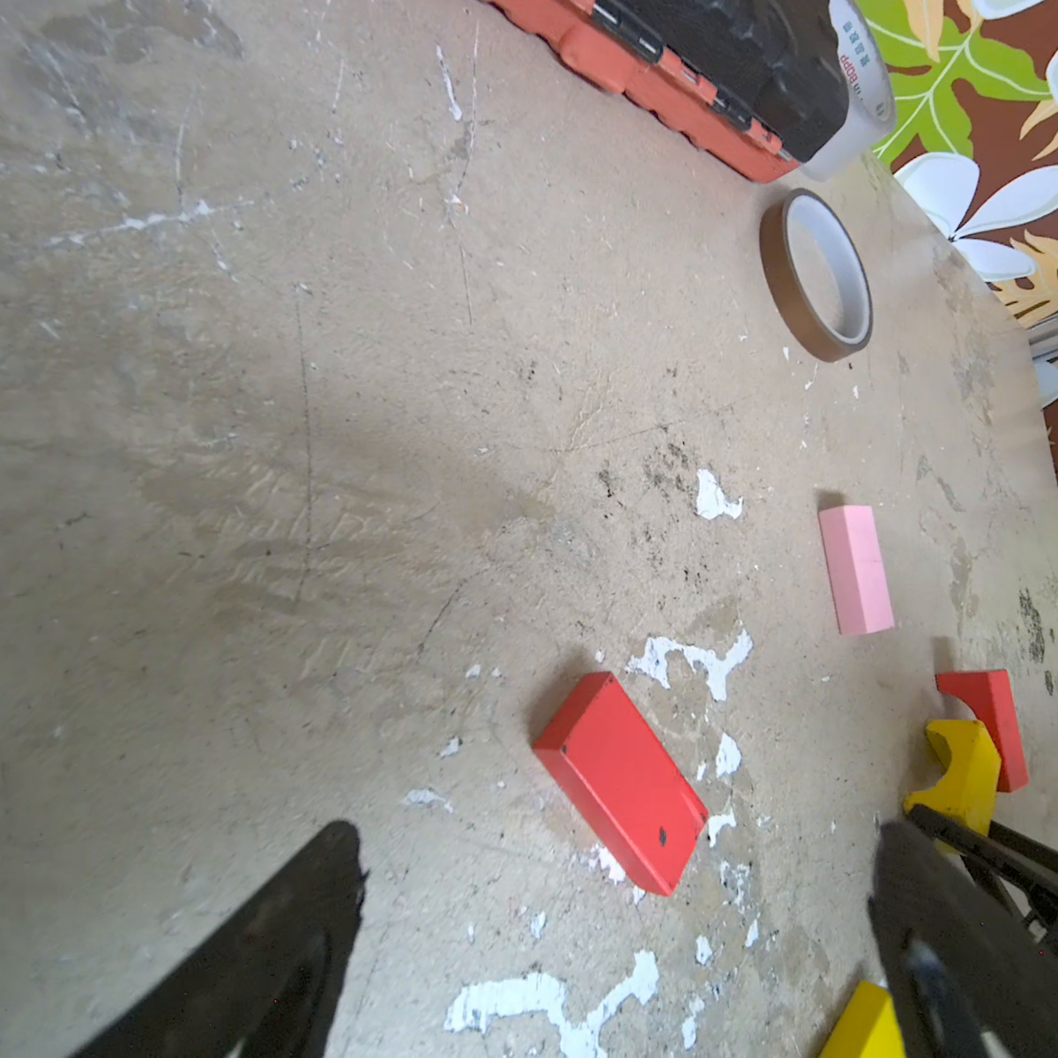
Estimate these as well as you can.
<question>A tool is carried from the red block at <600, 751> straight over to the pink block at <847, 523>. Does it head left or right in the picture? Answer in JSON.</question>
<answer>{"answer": "right"}</answer>
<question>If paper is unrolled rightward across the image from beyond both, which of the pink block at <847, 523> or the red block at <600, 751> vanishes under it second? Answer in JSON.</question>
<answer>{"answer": "the pink block"}</answer>
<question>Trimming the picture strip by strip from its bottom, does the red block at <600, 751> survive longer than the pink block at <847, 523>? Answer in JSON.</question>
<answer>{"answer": "no"}</answer>
